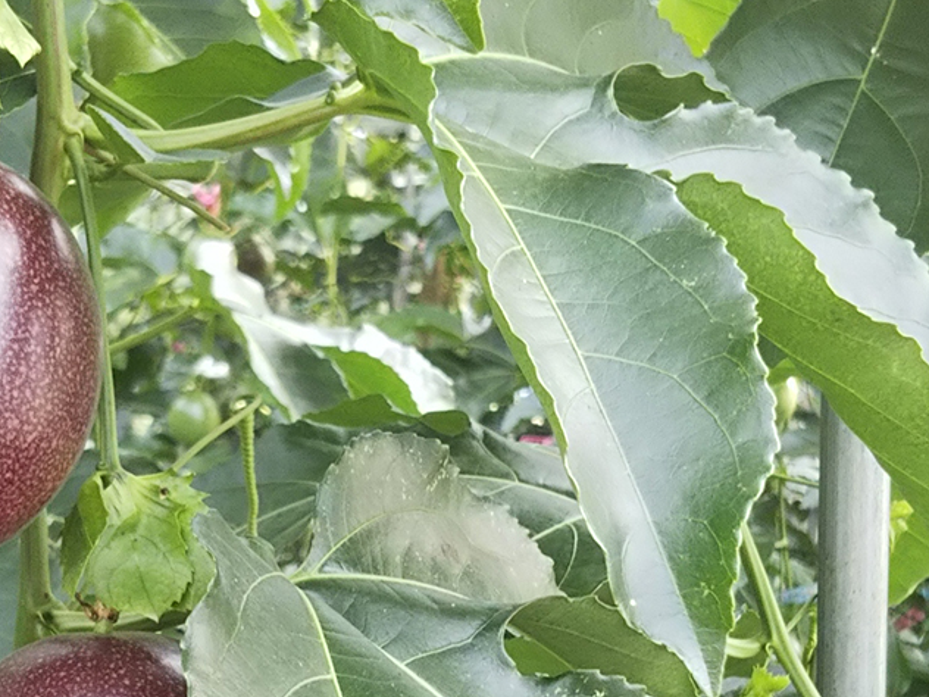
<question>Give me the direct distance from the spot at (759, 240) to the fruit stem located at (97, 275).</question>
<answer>That's roughly 0.118 metres.</answer>
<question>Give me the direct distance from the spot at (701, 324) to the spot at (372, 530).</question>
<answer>That's roughly 0.098 metres.</answer>
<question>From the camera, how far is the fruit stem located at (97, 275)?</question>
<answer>0.414 metres or so.</answer>
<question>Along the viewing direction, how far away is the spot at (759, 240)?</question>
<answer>It's about 0.365 metres away.</answer>
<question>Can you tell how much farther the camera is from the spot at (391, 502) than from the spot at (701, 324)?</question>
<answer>It's 0.084 metres deeper.</answer>
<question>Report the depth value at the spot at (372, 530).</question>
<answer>About 0.425 metres.</answer>
